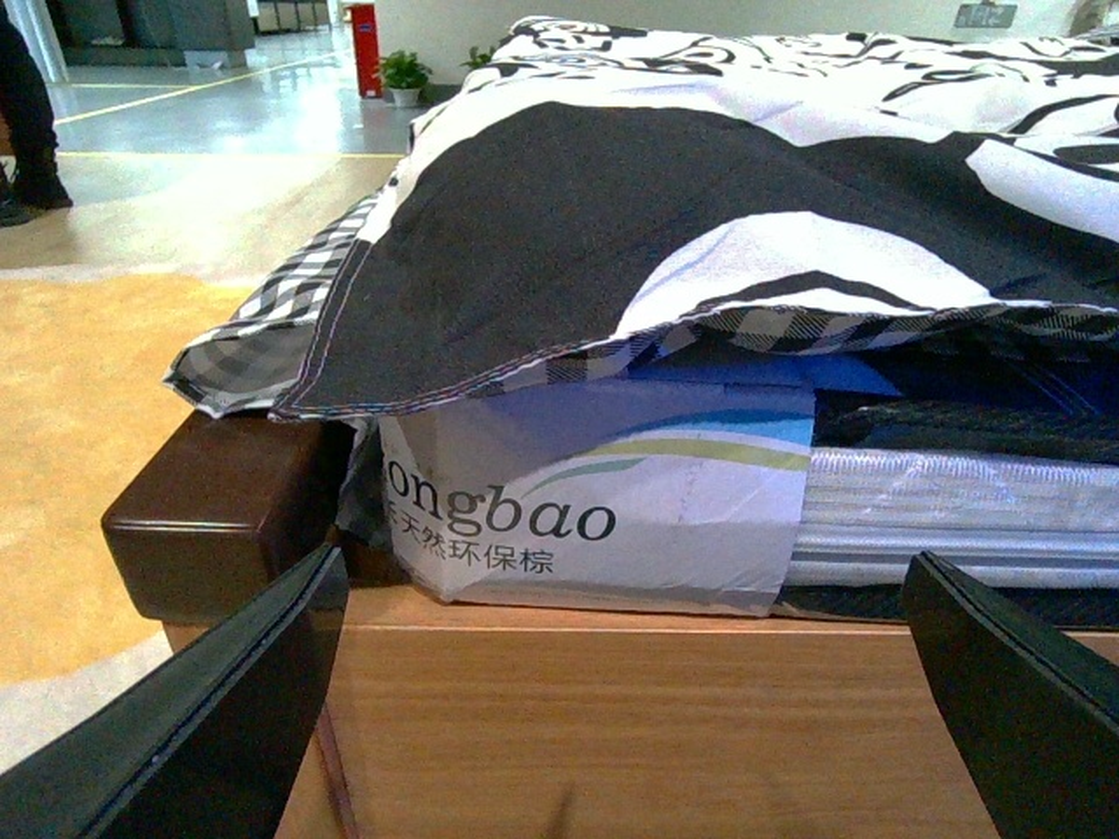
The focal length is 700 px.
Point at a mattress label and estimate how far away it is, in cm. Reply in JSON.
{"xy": [577, 507], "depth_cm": 19.0}
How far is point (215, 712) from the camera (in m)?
0.069
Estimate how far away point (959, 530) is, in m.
0.197
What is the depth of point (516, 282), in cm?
18.0
